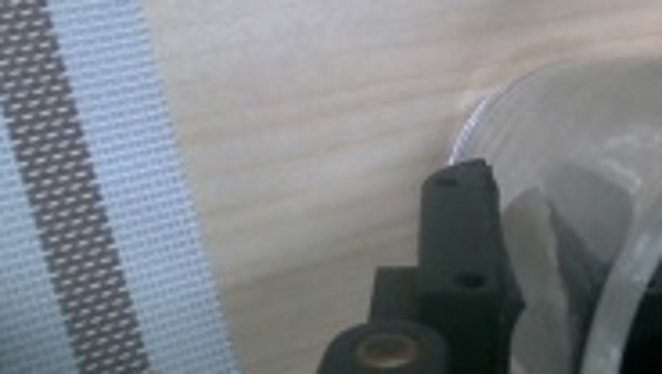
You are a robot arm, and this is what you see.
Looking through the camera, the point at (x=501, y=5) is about 17 cm away.
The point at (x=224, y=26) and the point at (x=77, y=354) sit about 7 cm from each other.
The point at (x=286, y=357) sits 16 cm from the camera.
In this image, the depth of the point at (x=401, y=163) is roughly 16 cm.
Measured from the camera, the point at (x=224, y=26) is 15 cm away.
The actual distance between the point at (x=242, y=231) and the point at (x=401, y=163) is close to 4 cm.
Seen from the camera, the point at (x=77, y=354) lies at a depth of 14 cm.
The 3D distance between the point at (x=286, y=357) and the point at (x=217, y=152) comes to 4 cm.
